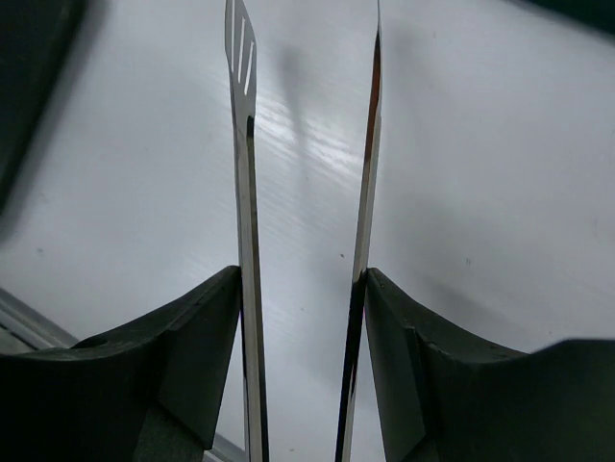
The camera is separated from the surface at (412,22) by 0.22 m.
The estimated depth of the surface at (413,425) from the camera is 0.07 m.
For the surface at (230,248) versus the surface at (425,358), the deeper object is the surface at (230,248).
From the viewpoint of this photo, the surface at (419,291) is 0.24 m away.
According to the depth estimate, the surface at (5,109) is 0.28 m from the camera.
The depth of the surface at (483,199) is 0.22 m.
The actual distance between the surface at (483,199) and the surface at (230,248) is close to 0.16 m.
